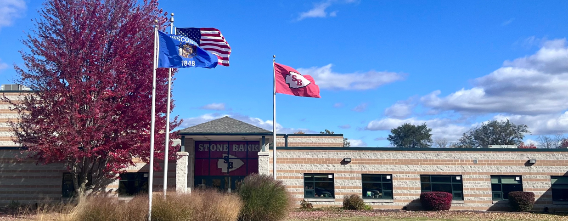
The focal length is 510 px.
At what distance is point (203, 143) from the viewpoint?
112ft

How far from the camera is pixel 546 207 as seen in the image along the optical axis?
30804 millimetres

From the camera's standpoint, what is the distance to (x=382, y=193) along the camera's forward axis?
3080 cm

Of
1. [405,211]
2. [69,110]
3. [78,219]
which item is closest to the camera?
[78,219]

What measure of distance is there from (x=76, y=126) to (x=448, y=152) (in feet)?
69.7

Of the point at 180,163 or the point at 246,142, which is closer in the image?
the point at 180,163

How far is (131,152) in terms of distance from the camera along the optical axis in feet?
77.9

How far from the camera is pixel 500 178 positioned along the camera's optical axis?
31352 mm

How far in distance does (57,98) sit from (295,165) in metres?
14.1

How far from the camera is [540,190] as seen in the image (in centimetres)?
3114

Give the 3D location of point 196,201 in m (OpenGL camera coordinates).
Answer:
(-2.85, -2.96, -16.39)

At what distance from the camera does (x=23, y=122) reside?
2429 centimetres

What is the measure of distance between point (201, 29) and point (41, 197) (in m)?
17.1

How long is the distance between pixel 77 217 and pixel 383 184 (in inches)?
806

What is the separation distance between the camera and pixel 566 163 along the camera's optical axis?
31434 mm

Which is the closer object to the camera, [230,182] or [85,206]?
[85,206]

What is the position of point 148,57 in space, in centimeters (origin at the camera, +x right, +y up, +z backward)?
(-655, 256, -2421)

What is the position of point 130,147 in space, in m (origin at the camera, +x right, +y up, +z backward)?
(-7.25, -1.75, -23.62)

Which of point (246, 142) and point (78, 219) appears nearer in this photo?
point (78, 219)

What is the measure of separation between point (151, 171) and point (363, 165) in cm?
1697

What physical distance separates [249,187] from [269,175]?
1.38 m

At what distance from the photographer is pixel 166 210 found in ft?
51.1

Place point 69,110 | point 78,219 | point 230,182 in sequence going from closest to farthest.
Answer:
point 78,219
point 69,110
point 230,182
